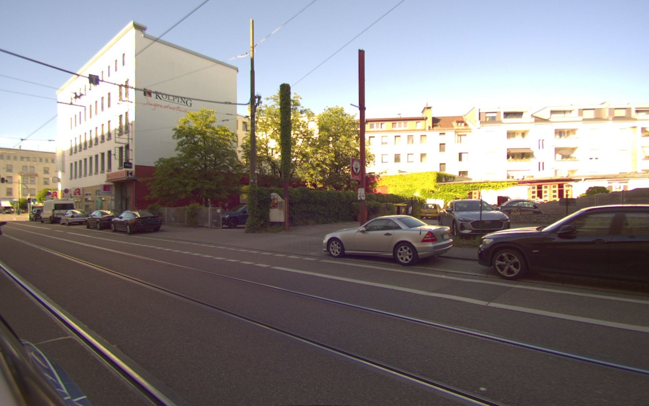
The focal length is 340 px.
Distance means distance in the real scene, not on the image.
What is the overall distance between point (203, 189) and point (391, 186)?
22.2m

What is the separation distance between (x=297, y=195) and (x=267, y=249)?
26.7 feet

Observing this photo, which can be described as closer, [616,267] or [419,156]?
[616,267]

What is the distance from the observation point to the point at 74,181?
43907 millimetres

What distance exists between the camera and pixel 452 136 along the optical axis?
55459 mm

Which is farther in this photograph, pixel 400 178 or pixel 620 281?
pixel 400 178

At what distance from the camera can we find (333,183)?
133 feet

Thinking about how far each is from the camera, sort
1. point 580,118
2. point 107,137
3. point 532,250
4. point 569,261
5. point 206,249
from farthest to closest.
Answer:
point 580,118 > point 107,137 > point 206,249 > point 532,250 > point 569,261

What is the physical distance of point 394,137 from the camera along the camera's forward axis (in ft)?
187

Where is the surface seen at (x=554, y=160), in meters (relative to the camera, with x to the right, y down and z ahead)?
(36.20, -6.19, 51.96)

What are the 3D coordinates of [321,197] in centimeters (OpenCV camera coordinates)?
(16, -27, 2239)

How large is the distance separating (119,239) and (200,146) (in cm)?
1282

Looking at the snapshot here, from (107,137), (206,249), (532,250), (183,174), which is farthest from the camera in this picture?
(107,137)

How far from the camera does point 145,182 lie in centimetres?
3146

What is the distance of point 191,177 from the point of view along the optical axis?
27.8 metres

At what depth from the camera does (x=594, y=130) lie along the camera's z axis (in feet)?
169

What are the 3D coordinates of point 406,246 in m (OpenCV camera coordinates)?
(2.30, 1.14, 8.89)

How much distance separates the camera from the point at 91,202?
3867 centimetres

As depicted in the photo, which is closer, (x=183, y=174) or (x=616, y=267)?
(x=616, y=267)

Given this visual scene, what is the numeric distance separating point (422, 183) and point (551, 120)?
95.4 ft

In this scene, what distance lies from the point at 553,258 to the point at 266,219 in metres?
14.4

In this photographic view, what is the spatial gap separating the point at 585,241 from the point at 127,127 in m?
34.3

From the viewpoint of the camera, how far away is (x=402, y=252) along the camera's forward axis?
9020 millimetres
